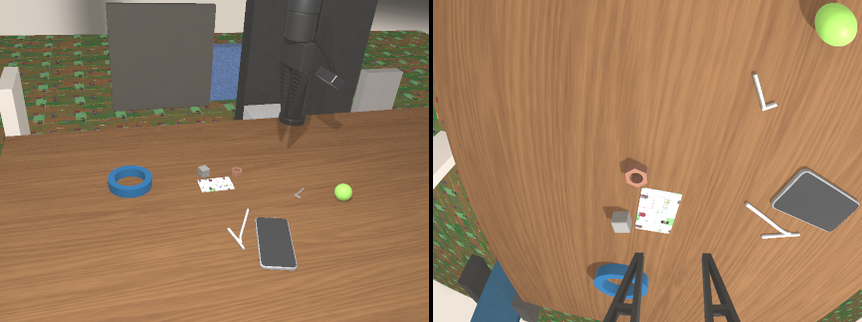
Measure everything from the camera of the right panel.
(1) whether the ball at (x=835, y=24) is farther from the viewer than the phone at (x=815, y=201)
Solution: no
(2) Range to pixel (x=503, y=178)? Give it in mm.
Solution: 362 millimeters
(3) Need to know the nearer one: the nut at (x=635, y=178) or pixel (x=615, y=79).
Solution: pixel (x=615, y=79)
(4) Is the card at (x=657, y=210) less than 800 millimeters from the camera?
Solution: yes
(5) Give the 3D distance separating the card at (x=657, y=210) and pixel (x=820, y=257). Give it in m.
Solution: 0.350 meters
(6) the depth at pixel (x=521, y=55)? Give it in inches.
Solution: 9.8 inches
